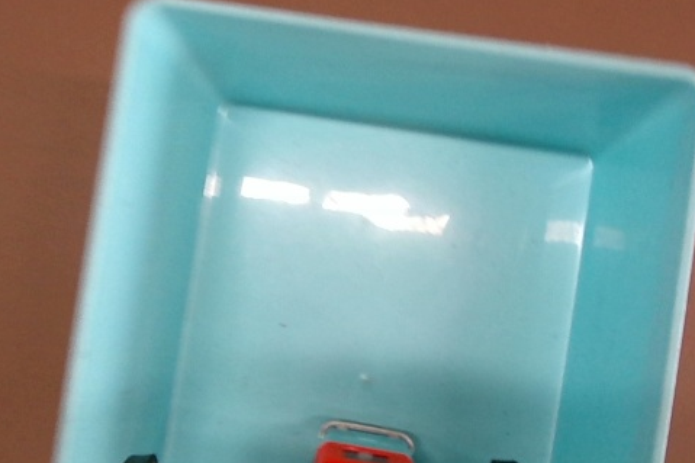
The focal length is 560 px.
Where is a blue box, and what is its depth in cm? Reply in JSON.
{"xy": [425, 234], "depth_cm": 32.2}
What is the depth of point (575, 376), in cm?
30.4
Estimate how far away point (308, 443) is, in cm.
32.0
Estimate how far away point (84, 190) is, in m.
0.33
